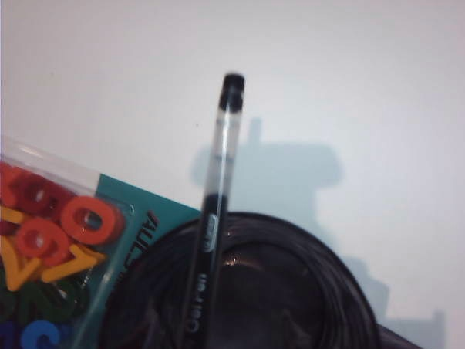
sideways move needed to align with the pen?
Around 3 millimeters left.
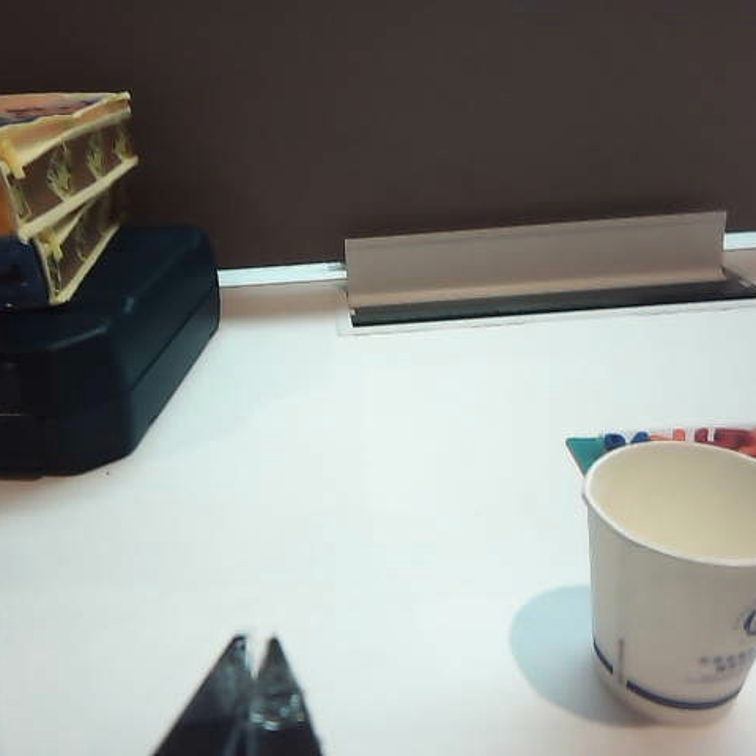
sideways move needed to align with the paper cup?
Around 155 millimeters right.
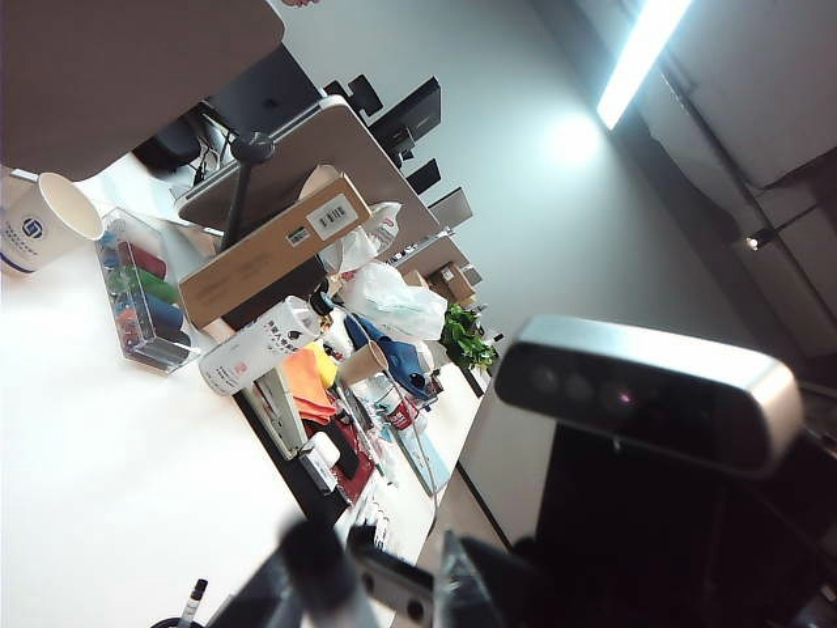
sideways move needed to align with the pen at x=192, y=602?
Around 147 millimeters left.
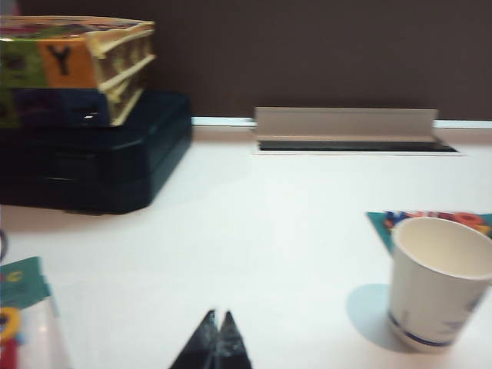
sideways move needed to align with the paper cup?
Around 162 millimeters right.
